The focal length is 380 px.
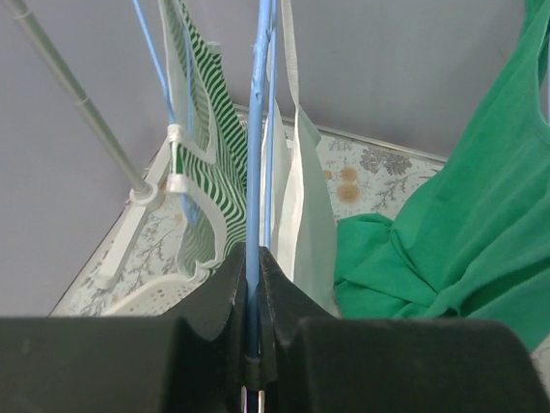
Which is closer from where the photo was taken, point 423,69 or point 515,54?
point 515,54

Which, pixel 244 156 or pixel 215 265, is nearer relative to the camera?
pixel 215 265

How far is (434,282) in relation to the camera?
0.512 metres

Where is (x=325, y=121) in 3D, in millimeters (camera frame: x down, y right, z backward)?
(-173, 102, -775)

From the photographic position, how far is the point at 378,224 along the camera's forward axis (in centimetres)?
60.1

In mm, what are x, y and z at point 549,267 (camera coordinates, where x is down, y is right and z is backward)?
(34, 153, -217)

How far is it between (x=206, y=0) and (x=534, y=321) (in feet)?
2.168

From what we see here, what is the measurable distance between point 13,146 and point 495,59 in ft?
2.209

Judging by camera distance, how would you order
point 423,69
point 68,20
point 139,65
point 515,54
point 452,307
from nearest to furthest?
point 452,307 → point 515,54 → point 68,20 → point 423,69 → point 139,65

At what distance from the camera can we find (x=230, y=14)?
661mm

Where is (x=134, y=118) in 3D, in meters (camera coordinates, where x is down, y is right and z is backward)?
(-0.163, -0.260, -0.686)

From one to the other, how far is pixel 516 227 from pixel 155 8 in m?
0.644

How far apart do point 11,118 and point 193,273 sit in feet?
1.116

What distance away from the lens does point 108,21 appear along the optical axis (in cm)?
56.5

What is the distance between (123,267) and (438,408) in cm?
67.3

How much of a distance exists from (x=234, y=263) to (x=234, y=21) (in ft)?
2.151

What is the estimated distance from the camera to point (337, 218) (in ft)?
2.108

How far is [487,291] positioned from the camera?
11.13 inches

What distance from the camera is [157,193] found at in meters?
0.689

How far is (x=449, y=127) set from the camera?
663 millimetres

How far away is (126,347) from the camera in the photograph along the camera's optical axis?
0.031m

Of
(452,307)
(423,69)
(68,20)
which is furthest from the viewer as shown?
(423,69)

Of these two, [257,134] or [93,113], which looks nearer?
[257,134]
